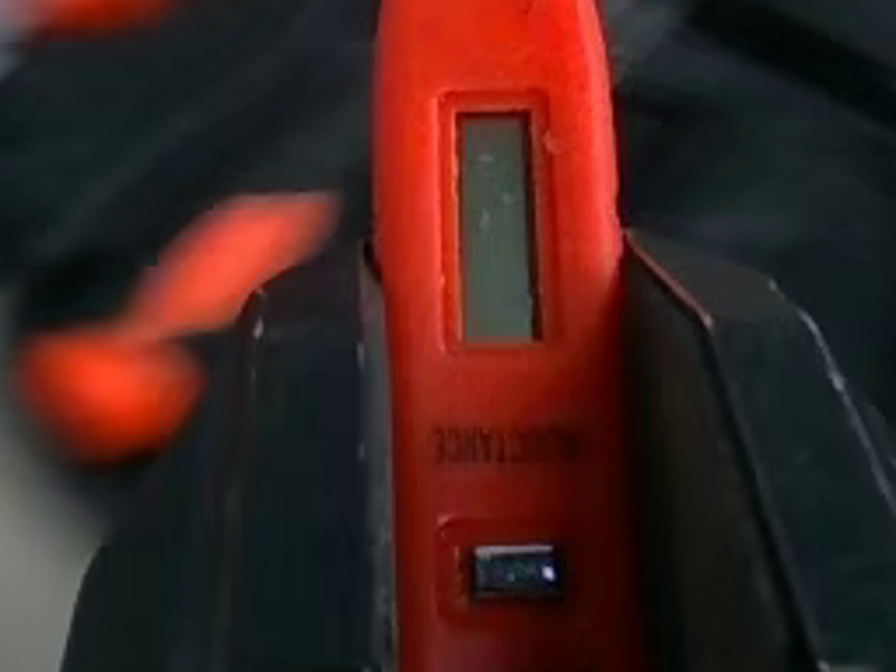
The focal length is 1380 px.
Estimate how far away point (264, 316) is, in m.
0.083
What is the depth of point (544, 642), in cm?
8.1
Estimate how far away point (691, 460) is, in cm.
7.4
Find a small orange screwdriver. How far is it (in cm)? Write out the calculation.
Position in the image: (491, 173)
Edge pixels: (377, 206), (615, 197)
Span in the image = sqrt((615 - 377)**2 + (206 - 197)**2) = 238 px
Real span ~ 1.6 cm
Depth = focal length * real span / span in the image = 1380 * 1.6 / 238 = 9.3 cm
